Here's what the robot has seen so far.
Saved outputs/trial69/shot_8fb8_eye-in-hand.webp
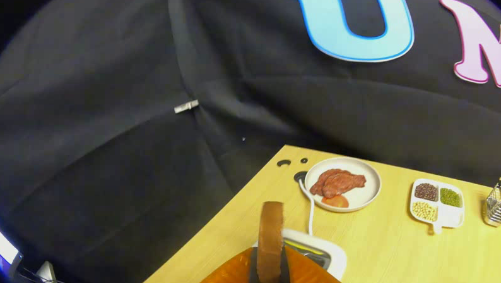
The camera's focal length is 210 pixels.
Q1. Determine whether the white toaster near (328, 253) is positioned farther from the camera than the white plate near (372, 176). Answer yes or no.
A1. No

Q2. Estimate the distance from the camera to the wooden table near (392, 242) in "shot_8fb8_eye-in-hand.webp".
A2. Approximately 31.0 centimeters

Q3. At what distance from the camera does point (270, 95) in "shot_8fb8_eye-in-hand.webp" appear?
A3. Approximately 73.3 centimeters

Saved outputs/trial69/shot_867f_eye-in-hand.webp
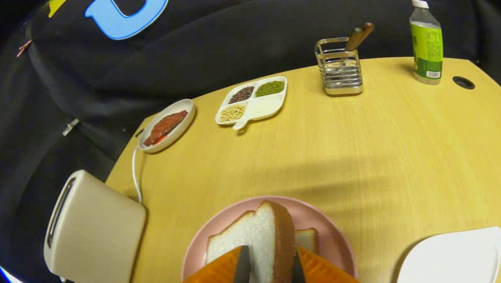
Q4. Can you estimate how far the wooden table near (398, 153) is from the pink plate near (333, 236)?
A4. Approximately 15.9 centimeters

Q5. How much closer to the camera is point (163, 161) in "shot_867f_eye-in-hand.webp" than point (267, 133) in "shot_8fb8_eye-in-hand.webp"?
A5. 38.4 centimeters

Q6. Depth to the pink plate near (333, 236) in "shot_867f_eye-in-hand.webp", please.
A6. Approximately 17.1 centimeters

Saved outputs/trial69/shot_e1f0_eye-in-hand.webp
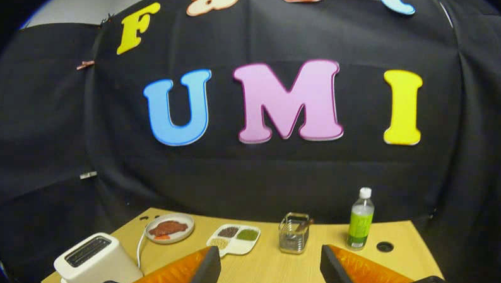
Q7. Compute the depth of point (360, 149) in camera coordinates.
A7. Approximately 66.5 centimeters

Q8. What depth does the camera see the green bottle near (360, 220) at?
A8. Approximately 45.4 centimeters

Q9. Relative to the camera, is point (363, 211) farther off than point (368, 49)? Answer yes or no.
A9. No

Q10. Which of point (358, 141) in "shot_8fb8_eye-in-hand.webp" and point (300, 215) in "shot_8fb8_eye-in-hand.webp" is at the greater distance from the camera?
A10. Point (358, 141) in "shot_8fb8_eye-in-hand.webp"

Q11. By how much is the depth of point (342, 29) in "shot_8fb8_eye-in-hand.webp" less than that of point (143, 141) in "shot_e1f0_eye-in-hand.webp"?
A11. 45.5 centimeters

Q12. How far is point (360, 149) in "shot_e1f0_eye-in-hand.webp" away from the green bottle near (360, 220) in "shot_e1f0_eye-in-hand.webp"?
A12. Approximately 31.3 centimeters

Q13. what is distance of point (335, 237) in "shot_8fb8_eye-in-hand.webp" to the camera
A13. Approximately 37.5 centimeters

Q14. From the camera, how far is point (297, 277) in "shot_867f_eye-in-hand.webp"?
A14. Approximately 8.7 centimeters

